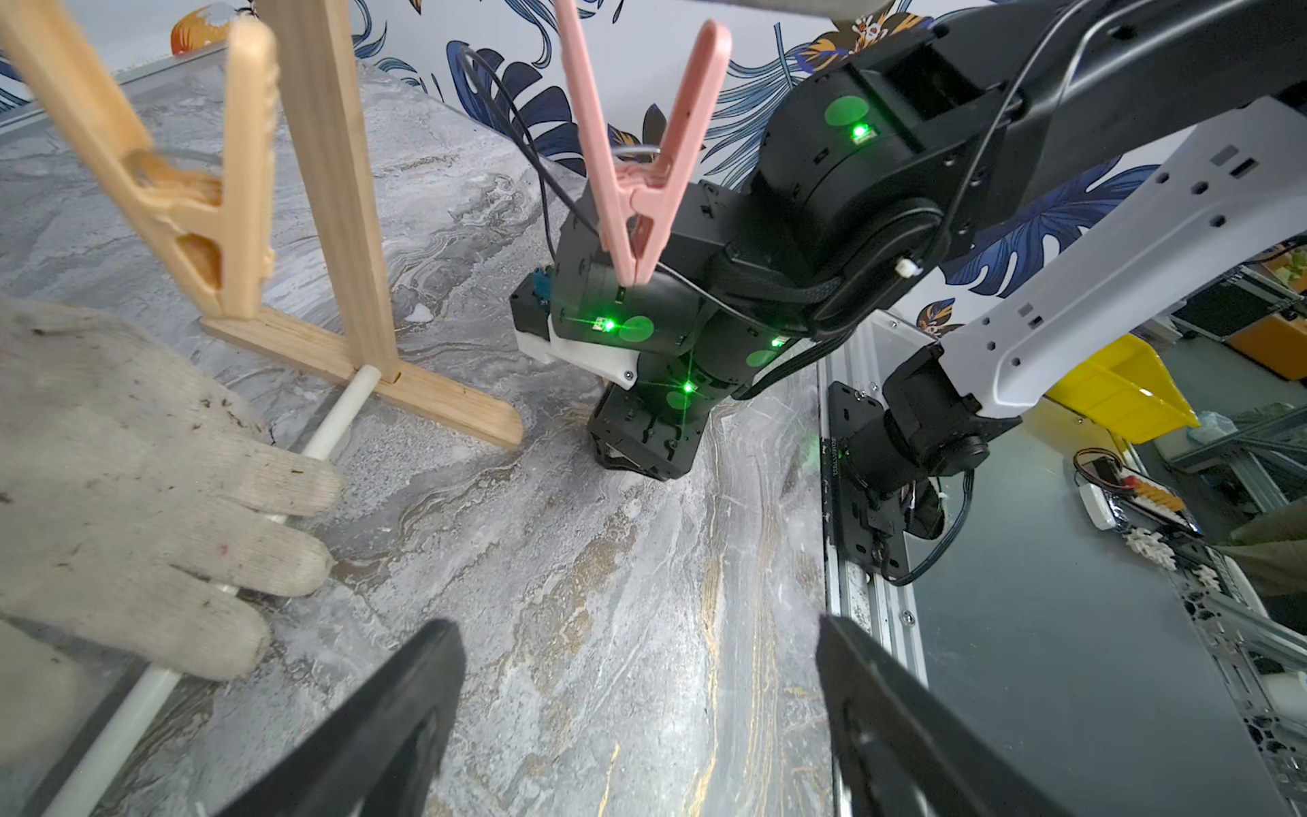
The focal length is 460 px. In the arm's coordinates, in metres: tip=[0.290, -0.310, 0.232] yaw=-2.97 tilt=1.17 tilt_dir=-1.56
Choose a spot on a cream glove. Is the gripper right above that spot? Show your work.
Cream glove: pixel (138, 461)
Spot straight below the gripper: (508, 729)
Gap right in the picture ≈ -0.170 m
Gap up in the picture ≈ 0.072 m
Picture right, in the arm's axes = (cos(yaw), sin(yaw)) = (cos(-2.97), sin(-2.97)) = (-0.985, -0.171)
Picture up, in the arm's axes = (-sin(yaw), cos(yaw)) = (0.171, -0.985)
Move = gap right × picture right + gap up × picture up = -0.170 × (-0.985, -0.171) + 0.072 × (0.171, -0.985) = (0.180, -0.042) m
New position = tip + move = (0.290, -0.310) + (0.180, -0.042) = (0.470, -0.352) m
Distance to move = √(0.180² + (-0.042)²) = 0.185 m
Lined up (within 0.02 m)? 0.185 ≥ 0.02, so no
